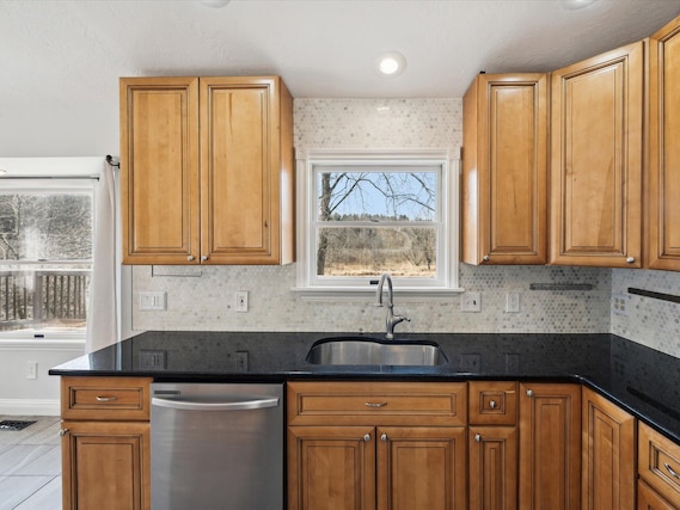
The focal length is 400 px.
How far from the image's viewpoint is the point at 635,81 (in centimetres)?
158

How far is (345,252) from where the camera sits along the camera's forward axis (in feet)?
8.24

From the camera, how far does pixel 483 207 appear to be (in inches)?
77.9

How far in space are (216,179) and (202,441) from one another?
1.22 meters

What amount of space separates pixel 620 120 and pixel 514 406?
128 cm

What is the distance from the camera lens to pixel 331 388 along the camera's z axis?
1.67 meters

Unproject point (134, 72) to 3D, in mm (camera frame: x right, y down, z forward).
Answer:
(-1090, -971, 2153)

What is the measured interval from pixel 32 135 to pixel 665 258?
3.49 m

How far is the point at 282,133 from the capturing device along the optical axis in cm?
213

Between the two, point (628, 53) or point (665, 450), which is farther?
point (628, 53)

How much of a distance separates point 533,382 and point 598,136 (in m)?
1.11

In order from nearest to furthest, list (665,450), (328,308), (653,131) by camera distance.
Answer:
1. (665,450)
2. (653,131)
3. (328,308)

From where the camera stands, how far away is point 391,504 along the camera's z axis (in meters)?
1.65

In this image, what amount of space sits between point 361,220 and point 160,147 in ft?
3.89

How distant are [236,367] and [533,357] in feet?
4.50

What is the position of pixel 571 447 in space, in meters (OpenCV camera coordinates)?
(0.94, 0.78, 1.59)

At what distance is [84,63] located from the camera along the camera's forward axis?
208 cm

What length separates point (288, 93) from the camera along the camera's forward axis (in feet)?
7.54

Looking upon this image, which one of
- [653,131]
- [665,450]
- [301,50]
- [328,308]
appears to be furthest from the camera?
[328,308]

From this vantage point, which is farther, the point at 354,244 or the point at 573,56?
the point at 354,244

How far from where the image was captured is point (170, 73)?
2.14 metres

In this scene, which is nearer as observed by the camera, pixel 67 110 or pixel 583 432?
pixel 583 432

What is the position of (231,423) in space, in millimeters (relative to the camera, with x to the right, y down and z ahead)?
(-449, 698, 1665)
